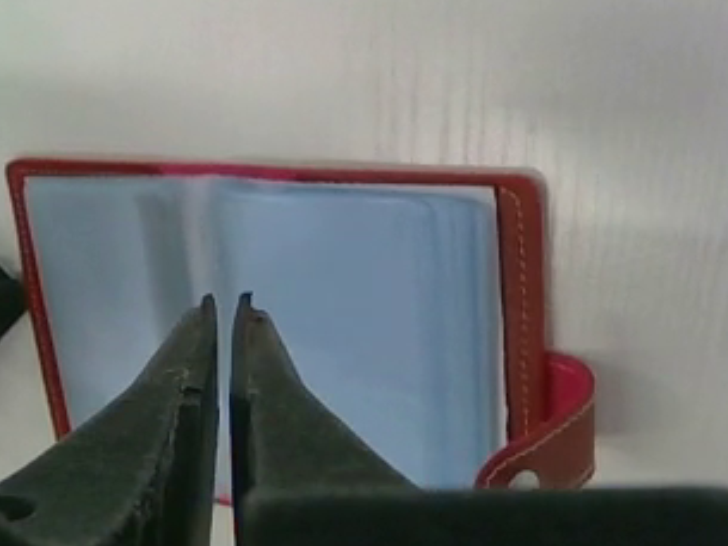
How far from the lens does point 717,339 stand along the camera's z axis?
0.201m

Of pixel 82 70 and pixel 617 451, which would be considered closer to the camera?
pixel 617 451

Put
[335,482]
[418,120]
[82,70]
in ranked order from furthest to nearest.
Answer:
[82,70], [418,120], [335,482]

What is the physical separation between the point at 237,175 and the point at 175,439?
0.491 feet

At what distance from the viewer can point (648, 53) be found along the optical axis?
0.187 m

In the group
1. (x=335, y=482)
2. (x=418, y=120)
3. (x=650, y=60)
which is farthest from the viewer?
(x=418, y=120)

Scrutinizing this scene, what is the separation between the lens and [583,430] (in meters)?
0.209

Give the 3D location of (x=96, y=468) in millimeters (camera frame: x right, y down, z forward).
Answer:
(-24, 18, 85)

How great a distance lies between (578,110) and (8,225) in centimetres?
17.8

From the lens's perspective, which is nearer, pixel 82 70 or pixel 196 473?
pixel 196 473

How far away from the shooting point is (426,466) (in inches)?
9.25

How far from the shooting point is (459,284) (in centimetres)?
21.4

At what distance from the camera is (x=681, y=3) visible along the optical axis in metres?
0.181

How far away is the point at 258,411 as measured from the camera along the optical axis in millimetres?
100

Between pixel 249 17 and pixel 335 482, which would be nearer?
pixel 335 482

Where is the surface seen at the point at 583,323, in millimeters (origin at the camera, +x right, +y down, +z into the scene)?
(48, 11, 212)

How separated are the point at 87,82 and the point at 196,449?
0.183 meters

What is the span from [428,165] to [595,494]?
18.2cm

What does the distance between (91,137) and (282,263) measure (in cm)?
7.0

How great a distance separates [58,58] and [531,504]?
0.798ft

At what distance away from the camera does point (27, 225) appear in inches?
10.75

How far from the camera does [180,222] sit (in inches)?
9.60

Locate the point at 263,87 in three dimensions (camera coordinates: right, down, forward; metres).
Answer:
(-0.025, -0.046, 0.226)
